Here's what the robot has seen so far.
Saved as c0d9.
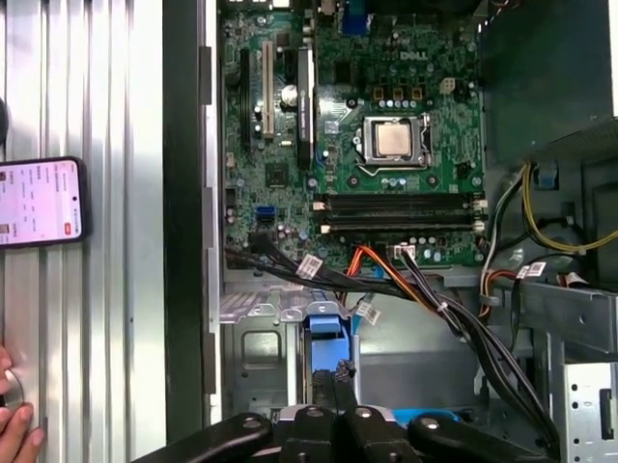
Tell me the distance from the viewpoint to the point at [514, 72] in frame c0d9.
About 0.324m
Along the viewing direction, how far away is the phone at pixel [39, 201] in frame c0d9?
About 0.348m
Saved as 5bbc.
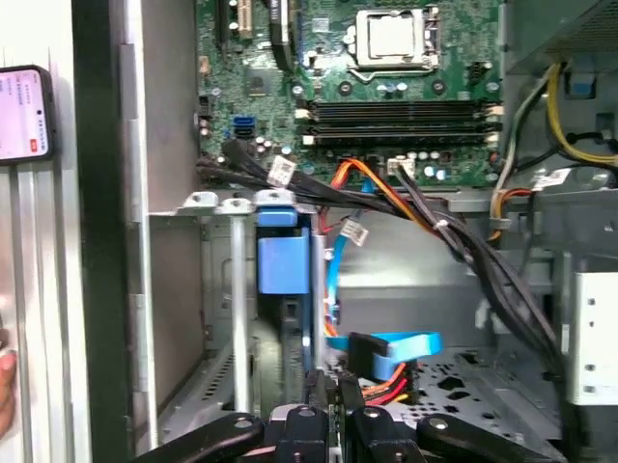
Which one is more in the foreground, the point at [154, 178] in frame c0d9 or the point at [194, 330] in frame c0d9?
The point at [194, 330] in frame c0d9
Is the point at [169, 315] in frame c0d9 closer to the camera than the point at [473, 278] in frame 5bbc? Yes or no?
Yes
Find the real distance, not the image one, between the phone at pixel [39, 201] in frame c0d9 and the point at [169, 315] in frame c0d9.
About 0.247m
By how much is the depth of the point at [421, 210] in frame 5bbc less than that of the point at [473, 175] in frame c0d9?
0.103m
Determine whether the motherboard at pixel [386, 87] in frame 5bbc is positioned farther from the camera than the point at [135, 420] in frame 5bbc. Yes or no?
Yes
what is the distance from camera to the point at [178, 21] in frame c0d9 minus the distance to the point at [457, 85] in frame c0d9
About -0.168m
